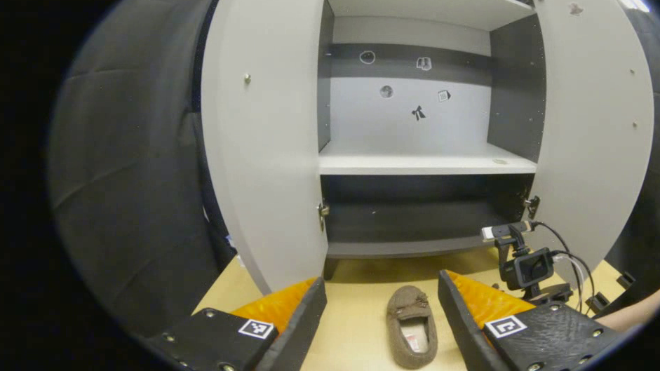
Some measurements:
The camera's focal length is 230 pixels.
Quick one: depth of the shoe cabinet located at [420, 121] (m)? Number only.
0.507
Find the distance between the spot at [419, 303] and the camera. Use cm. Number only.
33.5
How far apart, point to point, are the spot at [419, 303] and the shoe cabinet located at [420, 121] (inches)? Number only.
18.6
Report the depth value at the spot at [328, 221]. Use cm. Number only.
53.9
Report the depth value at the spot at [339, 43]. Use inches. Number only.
18.4
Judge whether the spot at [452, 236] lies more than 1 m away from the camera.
Nope.
